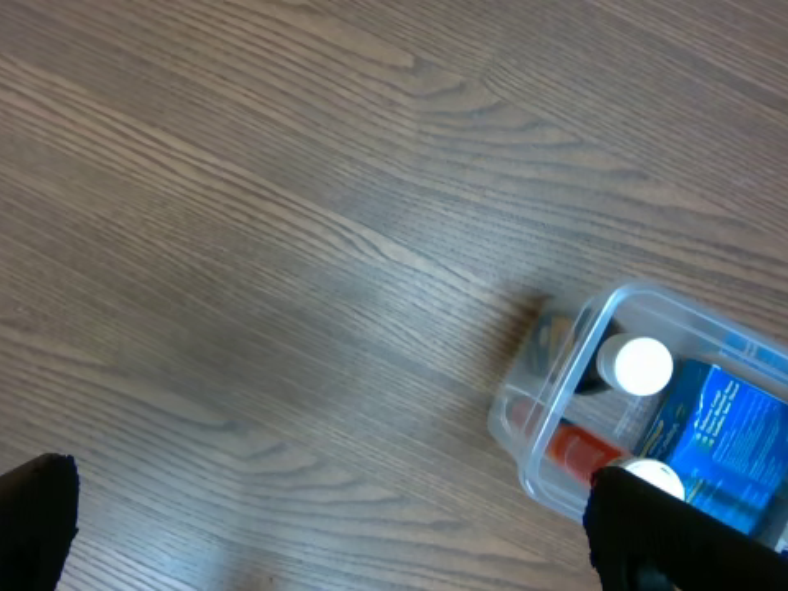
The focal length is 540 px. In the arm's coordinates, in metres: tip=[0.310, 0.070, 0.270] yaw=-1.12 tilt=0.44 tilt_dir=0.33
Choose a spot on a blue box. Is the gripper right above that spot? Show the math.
Blue box: pixel (728, 434)
Spot straight below the gripper: (308, 340)
Offset right in the picture ≈ 0.276 m
Offset up in the picture ≈ -0.058 m
Picture right, in the arm's axes = (cos(yaw), sin(yaw)) = (cos(-1.12), sin(-1.12)) = (0.436, -0.900)
Picture up, in the arm's axes = (-sin(yaw), cos(yaw)) = (0.900, 0.436)
Move = offset right * picture right + offset up * picture up = 0.276 * (0.436, -0.900) + (-0.058) * (0.900, 0.436) = (0.068, -0.274) m
Goal = tip + move = (0.310, 0.070) + (0.068, -0.274) = (0.378, -0.204) m
Length of the move = sqrt(0.068^2 + (-0.274)^2) = 0.282 m
Lined up (within 0.02 m)? 0.282 >= 0.02, so no
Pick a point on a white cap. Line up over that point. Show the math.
White cap: pixel (636, 363)
Spot straight below the gripper: (308, 340)
Offset right in the picture ≈ 0.160 m
Offset up in the picture ≈ 0.000 m
Picture right, in the arm's axes = (cos(yaw), sin(yaw)) = (cos(-1.12), sin(-1.12)) = (0.436, -0.900)
Picture up, in the arm's axes = (-sin(yaw), cos(yaw)) = (0.900, 0.436)
Move = offset right * picture right + offset up * picture up = 0.160 * (0.436, -0.900) + 0.000 * (0.900, 0.436) = (0.070, -0.144) m
Goal = tip + move = (0.310, 0.070) + (0.070, -0.144) = (0.380, -0.074) m
Length of the move = sqrt(0.070^2 + (-0.144)^2) = 0.160 m
Lined up before moving (within 0.02 m)? 0.160 >= 0.02, so no
